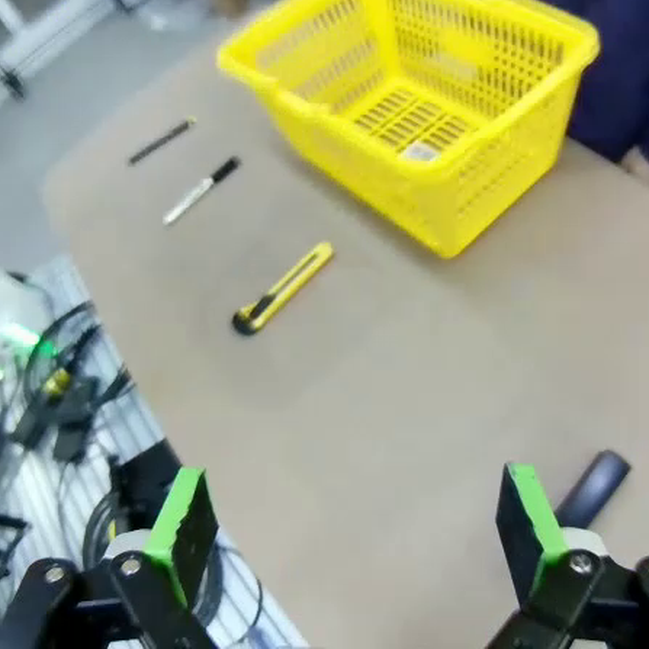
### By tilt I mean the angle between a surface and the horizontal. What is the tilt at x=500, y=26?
84 deg.

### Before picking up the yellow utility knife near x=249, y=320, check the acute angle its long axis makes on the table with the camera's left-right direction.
38 deg.

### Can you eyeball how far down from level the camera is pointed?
58 deg.

